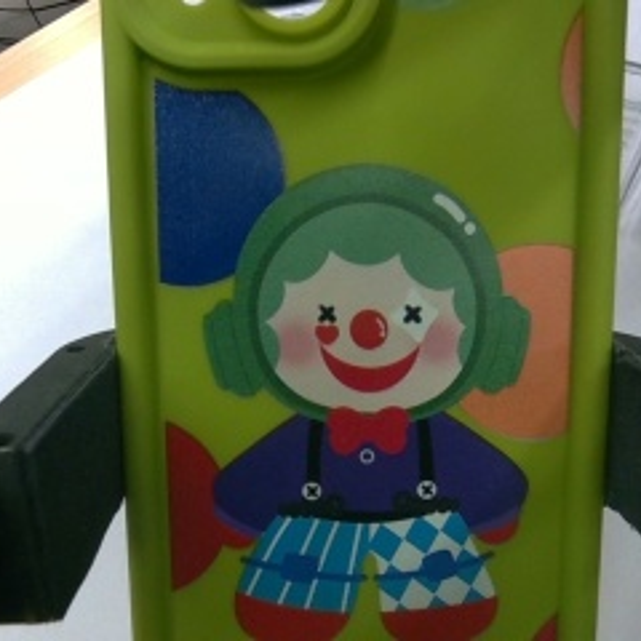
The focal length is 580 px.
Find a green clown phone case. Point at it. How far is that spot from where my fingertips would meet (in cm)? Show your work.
Where the fingertips would meet: at (359, 359), depth ≈ 11.4 cm
Green clown phone case: at (367, 142), depth ≈ 7.7 cm
Ahead = object depth − fingertip depth = 7.7 − 11.4 = -3.7 cm
Right of the fingertips ≈ -0.2 cm
Down from the fingertips ≈ -3.1 cm
Total distance = √(ahead² + right² + down²) = √((-3.7)² + (-0.2)² + (-3.1)²) = 4.8 cm
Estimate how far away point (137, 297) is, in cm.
8.0
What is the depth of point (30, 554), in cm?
6.2
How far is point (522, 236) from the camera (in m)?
0.079
